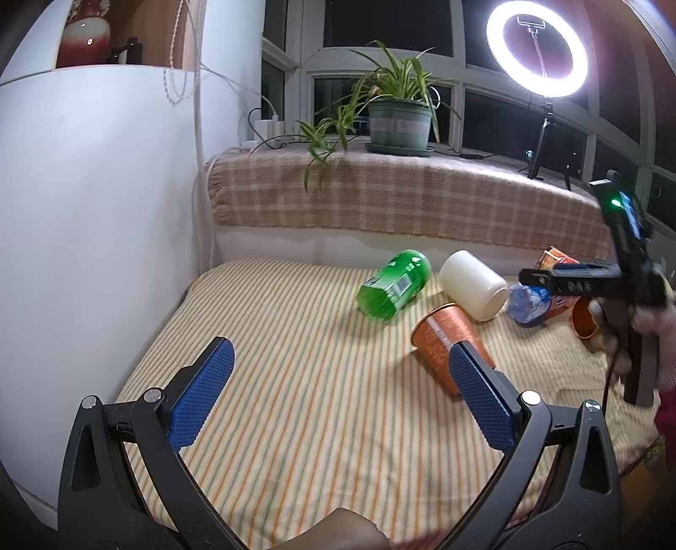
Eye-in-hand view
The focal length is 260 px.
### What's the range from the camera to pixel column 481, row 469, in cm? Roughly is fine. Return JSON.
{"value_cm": 16}

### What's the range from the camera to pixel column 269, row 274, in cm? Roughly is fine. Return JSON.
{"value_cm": 45}

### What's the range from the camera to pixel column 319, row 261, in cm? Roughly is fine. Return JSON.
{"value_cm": 51}

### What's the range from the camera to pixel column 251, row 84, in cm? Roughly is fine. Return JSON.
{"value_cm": 54}

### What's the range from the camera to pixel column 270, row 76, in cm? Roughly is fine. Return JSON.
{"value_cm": 78}

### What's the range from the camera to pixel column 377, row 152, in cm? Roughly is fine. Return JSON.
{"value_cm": 48}

